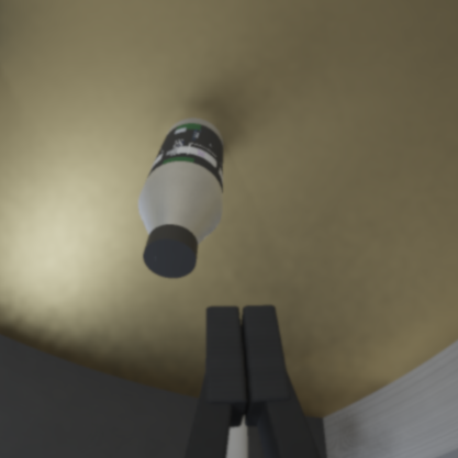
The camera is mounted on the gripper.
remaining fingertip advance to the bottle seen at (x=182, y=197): 4 in
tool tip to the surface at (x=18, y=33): 12 in
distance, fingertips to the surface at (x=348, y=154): 10 in
